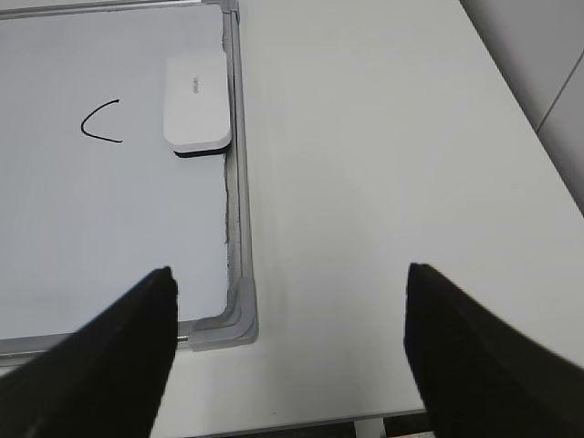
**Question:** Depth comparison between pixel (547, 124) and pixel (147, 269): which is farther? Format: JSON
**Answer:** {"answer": "pixel (547, 124)"}

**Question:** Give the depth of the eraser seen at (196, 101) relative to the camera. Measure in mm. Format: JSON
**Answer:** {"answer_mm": 434}

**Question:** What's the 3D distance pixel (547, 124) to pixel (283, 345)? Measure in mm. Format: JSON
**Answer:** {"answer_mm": 332}

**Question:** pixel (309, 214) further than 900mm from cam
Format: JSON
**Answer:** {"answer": false}

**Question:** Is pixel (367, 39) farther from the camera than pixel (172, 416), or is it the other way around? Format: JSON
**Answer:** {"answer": "pixel (367, 39)"}

